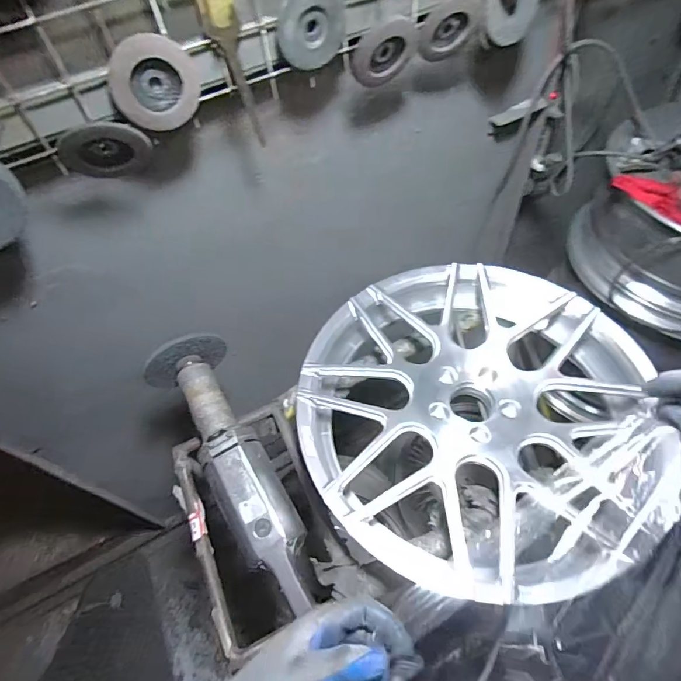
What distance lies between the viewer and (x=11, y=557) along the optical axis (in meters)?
1.276

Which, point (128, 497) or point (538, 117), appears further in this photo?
point (128, 497)

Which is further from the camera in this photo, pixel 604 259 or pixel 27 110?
pixel 604 259

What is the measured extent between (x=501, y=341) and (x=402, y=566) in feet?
1.184

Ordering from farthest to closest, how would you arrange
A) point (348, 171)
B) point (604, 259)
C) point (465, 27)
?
point (604, 259), point (348, 171), point (465, 27)

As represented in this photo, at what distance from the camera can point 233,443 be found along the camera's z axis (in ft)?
1.973

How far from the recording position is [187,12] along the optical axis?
439 millimetres

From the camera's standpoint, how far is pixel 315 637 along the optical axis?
34.8cm

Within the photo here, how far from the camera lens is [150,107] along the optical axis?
471mm

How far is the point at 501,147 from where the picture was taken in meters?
0.828

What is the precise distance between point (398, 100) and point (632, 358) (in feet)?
1.738

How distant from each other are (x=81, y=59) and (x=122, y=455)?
0.809 meters

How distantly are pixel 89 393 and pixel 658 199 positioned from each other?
111.4cm

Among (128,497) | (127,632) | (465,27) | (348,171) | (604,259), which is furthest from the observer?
(127,632)

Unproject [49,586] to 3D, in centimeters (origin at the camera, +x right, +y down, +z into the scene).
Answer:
(-78.8, 66.8, 115.2)

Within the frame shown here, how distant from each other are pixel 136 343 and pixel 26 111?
1.708 ft

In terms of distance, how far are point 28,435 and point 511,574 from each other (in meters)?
0.833

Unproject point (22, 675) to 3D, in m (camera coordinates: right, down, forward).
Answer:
(-0.804, 0.847, 1.074)

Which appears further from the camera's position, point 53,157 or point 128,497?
point 128,497

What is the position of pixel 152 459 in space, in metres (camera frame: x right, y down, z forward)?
(-0.463, 0.293, 1.044)

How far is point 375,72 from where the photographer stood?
0.562 metres

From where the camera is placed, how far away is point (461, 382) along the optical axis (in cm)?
63.9

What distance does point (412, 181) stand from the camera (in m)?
0.821
